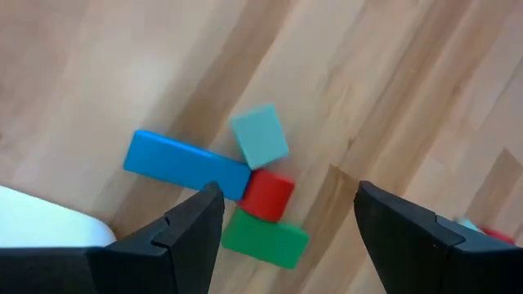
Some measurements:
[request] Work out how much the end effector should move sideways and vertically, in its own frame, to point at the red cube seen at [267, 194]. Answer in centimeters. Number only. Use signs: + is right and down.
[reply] (-0.8, 3.6)
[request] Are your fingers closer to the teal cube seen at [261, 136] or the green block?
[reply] teal cube
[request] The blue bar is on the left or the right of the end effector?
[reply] left
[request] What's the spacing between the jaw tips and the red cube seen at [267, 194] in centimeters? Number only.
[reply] 7.3
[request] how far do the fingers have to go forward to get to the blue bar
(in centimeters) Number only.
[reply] 5.5
